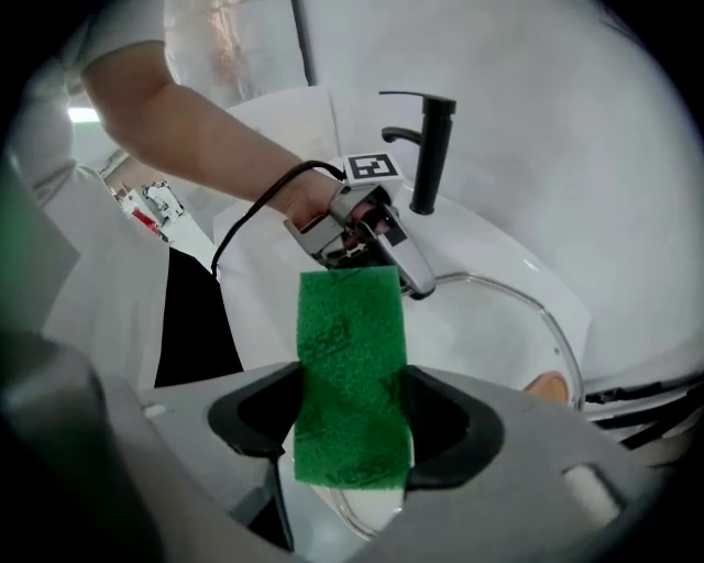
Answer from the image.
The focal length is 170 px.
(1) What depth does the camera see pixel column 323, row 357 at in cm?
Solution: 9.9 centimeters
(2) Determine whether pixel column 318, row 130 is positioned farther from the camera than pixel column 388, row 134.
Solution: Yes
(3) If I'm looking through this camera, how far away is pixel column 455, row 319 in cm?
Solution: 17.1 centimeters
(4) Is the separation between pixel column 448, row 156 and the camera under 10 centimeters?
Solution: No
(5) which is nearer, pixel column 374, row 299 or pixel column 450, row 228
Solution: Pixel column 374, row 299
